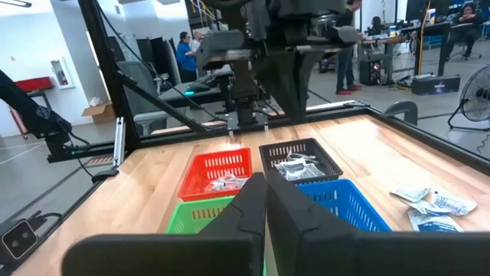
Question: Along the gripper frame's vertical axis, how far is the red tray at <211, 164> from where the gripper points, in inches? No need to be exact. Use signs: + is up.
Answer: -6

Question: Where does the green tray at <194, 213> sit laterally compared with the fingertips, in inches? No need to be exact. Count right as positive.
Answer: -3

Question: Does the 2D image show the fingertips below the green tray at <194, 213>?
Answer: no

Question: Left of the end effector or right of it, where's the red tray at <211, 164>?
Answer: left

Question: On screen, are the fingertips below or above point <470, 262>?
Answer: above

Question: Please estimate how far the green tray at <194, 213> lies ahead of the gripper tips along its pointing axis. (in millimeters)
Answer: 186

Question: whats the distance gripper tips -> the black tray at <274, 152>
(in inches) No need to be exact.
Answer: 15

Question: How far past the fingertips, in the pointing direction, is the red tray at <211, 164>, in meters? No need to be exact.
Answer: 0.35

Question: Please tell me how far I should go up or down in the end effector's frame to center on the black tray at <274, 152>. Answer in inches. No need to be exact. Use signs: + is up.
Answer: -6

